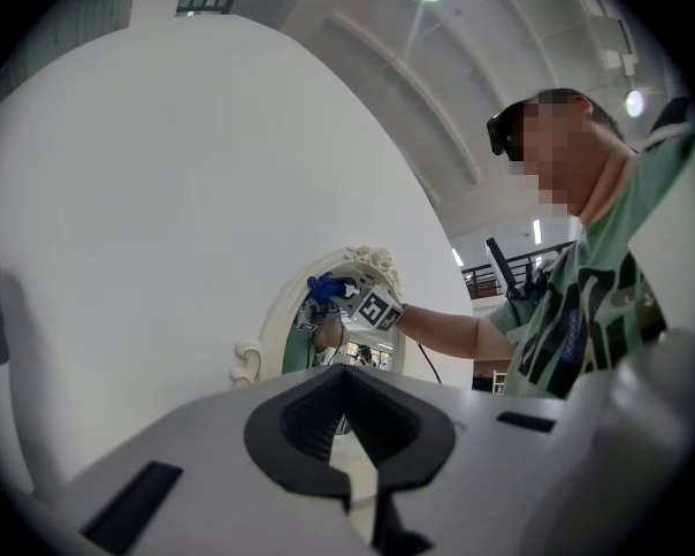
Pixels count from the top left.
Compared with the surface at <223, 353>, the surface at <350, 213> is farther from the lens by 35.1 cm.
Seen from the camera, the surface at <414, 320> lies at a depth of 40.6 cm.
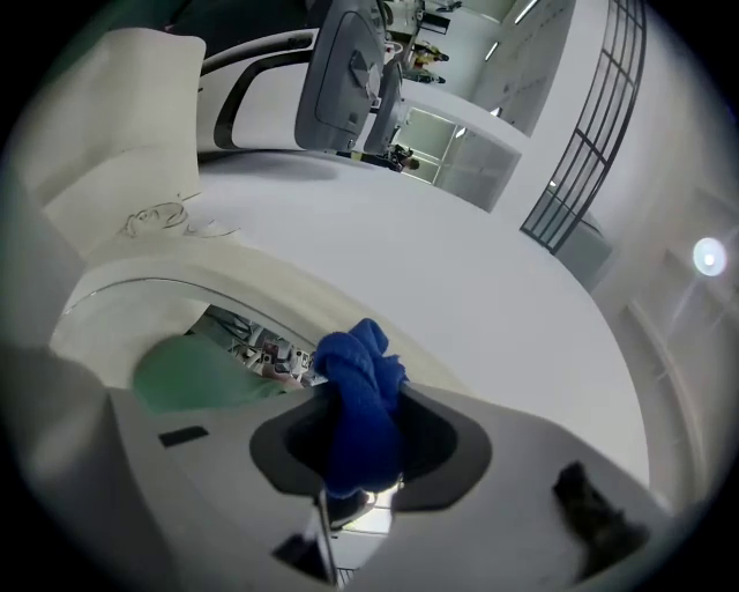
Compared with the surface at <358, 429>, the surface at <229, 362> is farther from the lens by 44.5 cm.
Seen from the camera, the cloth at <360, 389> lies at a depth of 8.8 cm.
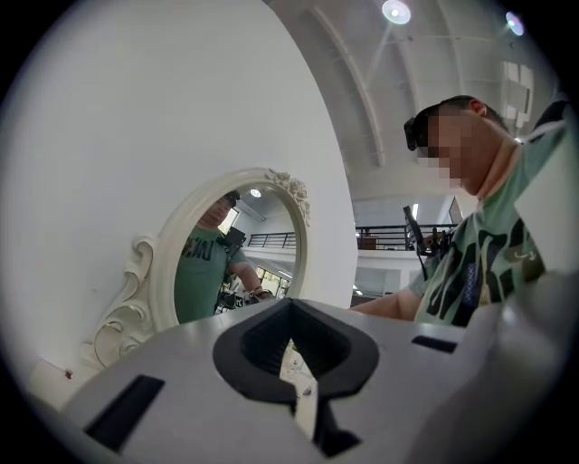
Compared with the surface at <298, 309>, the surface at <346, 247> is farther from the lens by 126.0 cm.
Seen from the camera, the surface at <279, 130> lies at a depth of 52.2 cm.
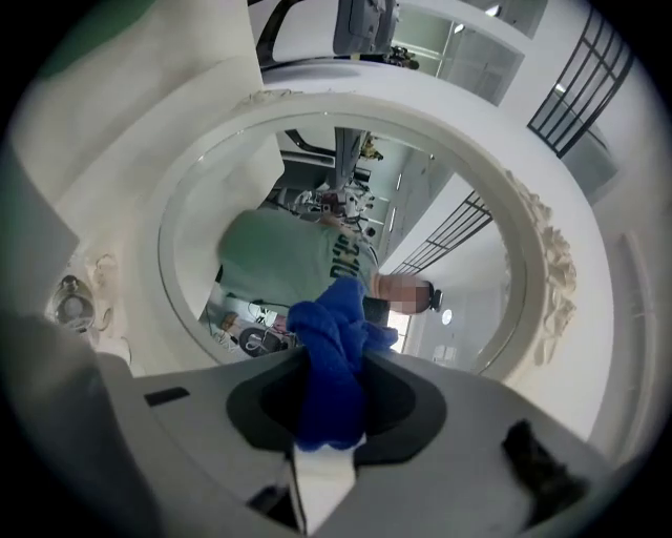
Seen from the camera, the bunched cloth at <331, 363> lies at a depth of 8.2 cm.
